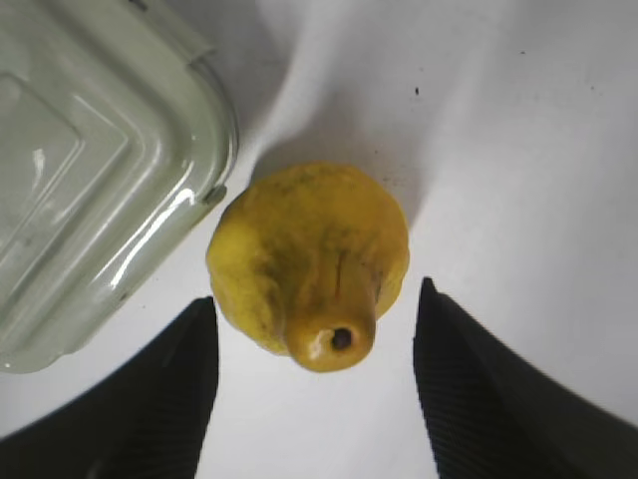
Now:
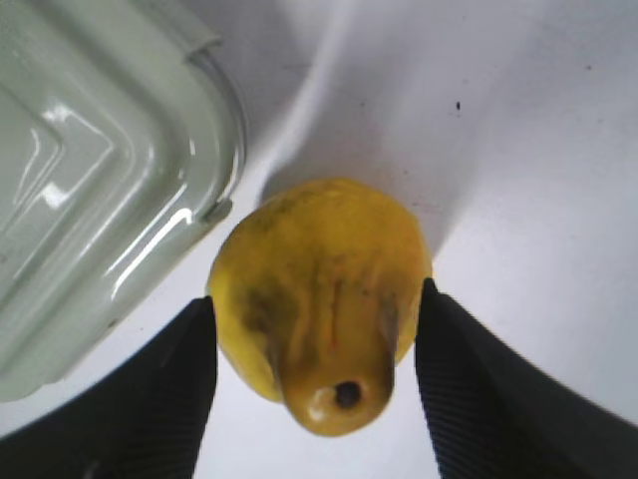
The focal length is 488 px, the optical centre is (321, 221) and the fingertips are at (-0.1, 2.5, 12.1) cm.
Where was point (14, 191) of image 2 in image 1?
[39, 181]
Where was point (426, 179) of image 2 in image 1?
[394, 157]
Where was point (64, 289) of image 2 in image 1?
[82, 266]
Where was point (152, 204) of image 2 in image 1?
[160, 188]
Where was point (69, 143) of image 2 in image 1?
[88, 138]
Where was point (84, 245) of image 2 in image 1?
[100, 226]
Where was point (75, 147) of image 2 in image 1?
[94, 141]
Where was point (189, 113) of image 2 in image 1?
[190, 110]
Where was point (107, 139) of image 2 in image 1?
[122, 134]
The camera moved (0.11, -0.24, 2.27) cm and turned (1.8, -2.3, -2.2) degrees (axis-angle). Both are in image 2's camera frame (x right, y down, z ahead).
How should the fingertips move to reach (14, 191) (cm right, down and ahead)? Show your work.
Same point in image 1: (39, 181)
Lens distortion: small
Corrected for the turn = (39, 181) rotated by (-1.8, 2.3, 2.2) degrees = (67, 187)
Shift in x = 67 - 14 = 53 px
Pixels from centre = 67 - 321 = -254 px
Depth = (focal length * move right - pixels from centre * move ahead) / shift = (488 * 0.11 - (-254) * 2.27) / 53 = (53.68 - (-576.58)) / 53 = 630.26 / 53 = 11.9 cm
Right of the camera = (x - centre x) * depth / focal length = (14 - 321) * 11.9 / 488 = -7.5 cm
Down from the camera = (y - centre y) * depth / focal length = (191 - 221) * 11.9 / 488 = -0.7 cm
Offset = (right, down, depth) - fingertips = (-7.5, -0.7, 11.9) - (-0.1, 2.5, 12.1) = (-7.4, -3.2, -0.2) cm
Is that point where the fingertips would close? no
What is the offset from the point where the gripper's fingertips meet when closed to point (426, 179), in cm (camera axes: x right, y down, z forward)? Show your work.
Same point in image 1: (394, 157)
Lens distortion: small
Corrected for the turn = (394, 157) rotated by (-1.8, 2.3, 2.2) degrees = (416, 175)
Shift in x = 416 - 426 = -10 px
Pixels from centre = 416 - 321 = 95 px
Depth = (focal length * move right - pixels from centre * move ahead) / shift = (488 * 0.11 - 95 * 2.27) / (-10) = (53.68 - 215.65) / (-10) = -161.97 / (-10) = 16.2 cm
Right of the camera = (x - centre x) * depth / focal length = (426 - 321) * 16.2 / 488 = 3.5 cm
Down from the camera = (y - centre y) * depth / focal length = (179 - 221) * 16.2 / 488 = -1.4 cm
Offset = (right, down, depth) - fingertips = (3.5, -1.4, 16.2) - (-0.1, 2.5, 12.1) = (3.6, -3.9, 4.1) cm
Is that point where the fingertips would close? no
